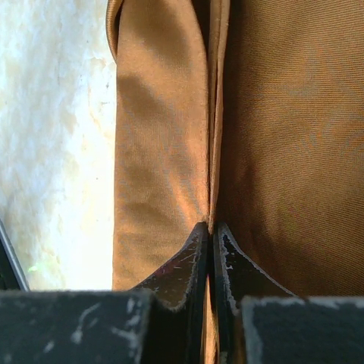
From the wrist camera view, is the cloth at 356,113 on the gripper's left side? Answer: No
How far in the gripper's pointing direction does the cloth at 356,113 lie beyond the fingertips? Round it. Answer: About 1 cm.
